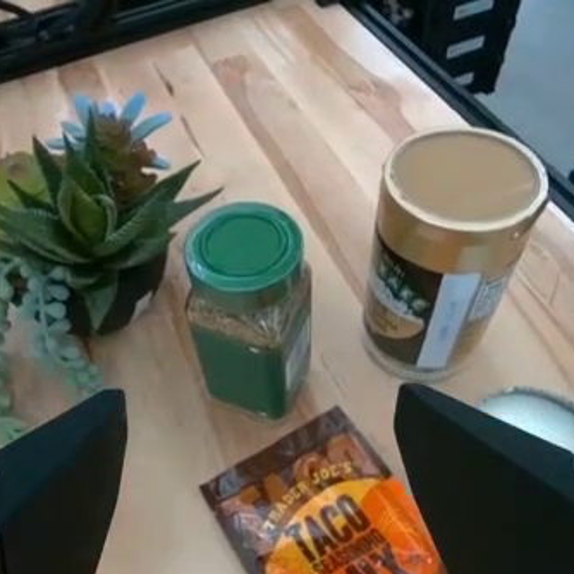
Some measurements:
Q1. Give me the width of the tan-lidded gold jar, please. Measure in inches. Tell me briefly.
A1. Measured across, the tan-lidded gold jar comes to 2.3 inches.

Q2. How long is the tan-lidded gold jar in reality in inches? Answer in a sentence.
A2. The physical length of the tan-lidded gold jar comes to roughly 4.6 inches.

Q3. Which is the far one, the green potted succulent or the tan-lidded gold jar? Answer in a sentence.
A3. When the green potted succulent and the tan-lidded gold jar are compared by camera distance, the farther is the green potted succulent.

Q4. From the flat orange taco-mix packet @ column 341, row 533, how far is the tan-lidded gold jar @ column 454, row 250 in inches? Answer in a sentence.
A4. The tan-lidded gold jar lies at a distance from the flat orange taco-mix packet of about 5.0 inches.

